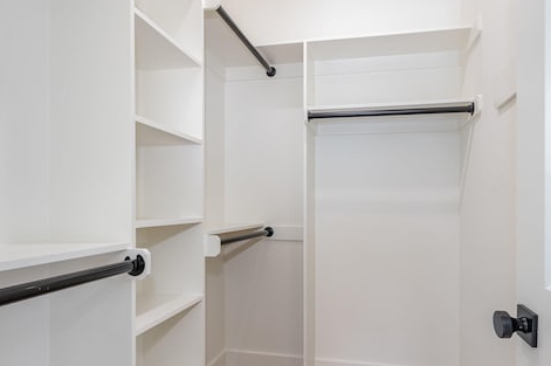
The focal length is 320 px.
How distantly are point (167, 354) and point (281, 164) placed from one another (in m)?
1.23

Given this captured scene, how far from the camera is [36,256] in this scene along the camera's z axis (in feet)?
2.42

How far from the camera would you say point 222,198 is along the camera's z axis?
2201 millimetres

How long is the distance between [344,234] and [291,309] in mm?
606

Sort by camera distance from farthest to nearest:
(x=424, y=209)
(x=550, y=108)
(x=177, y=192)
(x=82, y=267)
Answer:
(x=424, y=209) → (x=177, y=192) → (x=82, y=267) → (x=550, y=108)

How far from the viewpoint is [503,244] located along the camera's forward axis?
111 cm

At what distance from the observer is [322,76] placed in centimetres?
207

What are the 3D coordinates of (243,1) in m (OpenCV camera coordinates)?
(-0.19, -1.20, 2.25)

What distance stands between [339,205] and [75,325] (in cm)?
143

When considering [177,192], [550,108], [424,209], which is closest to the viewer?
[550,108]

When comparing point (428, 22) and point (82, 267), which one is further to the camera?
point (428, 22)

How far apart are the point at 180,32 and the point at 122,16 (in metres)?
0.46

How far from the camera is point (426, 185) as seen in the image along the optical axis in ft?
6.06

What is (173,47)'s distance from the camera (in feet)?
4.24

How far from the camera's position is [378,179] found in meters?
1.94

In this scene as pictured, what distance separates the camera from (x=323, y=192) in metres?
2.03

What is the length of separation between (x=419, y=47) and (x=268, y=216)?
1.37 m

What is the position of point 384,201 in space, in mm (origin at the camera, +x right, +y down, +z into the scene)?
(687, 119, 1918)

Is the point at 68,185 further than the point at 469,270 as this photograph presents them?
No

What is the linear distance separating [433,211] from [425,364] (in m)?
0.93

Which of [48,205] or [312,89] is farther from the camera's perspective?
[312,89]

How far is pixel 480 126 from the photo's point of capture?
142 cm

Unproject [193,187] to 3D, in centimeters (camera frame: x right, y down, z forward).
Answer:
(-34, 2, 142)
